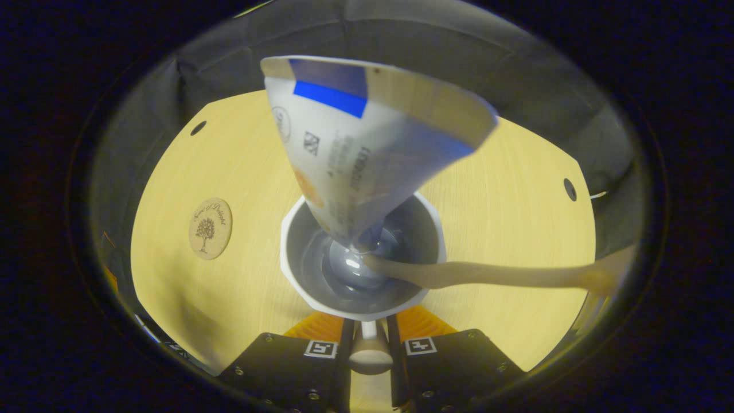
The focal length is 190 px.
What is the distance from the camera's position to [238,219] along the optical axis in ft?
0.752

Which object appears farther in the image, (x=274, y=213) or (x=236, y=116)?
(x=236, y=116)

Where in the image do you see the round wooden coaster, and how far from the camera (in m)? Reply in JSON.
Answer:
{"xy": [210, 228], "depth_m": 0.225}

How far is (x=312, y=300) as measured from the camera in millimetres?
85

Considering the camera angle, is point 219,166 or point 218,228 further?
point 219,166

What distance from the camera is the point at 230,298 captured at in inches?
7.36

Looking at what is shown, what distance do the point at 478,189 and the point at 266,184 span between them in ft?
1.032

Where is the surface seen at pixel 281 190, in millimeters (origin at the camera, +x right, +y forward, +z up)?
(-125, 244, 34)

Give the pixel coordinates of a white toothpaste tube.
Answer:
(355, 149)

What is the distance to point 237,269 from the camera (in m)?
0.204

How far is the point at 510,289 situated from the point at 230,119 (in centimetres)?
71.9

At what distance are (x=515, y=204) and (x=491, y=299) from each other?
16.7 cm

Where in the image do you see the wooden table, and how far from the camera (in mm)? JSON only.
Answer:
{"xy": [504, 189], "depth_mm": 233}

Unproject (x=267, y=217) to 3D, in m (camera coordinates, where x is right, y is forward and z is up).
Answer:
(-0.139, 0.230, -0.010)

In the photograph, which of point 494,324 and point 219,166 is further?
point 219,166

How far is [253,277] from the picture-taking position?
7.87 inches

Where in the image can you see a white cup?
[289, 252]

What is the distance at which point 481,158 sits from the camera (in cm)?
25.4

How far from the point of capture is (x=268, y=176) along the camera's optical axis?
0.254m

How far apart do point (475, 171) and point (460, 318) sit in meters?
0.238

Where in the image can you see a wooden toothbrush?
(504,275)

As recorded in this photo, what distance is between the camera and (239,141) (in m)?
0.291
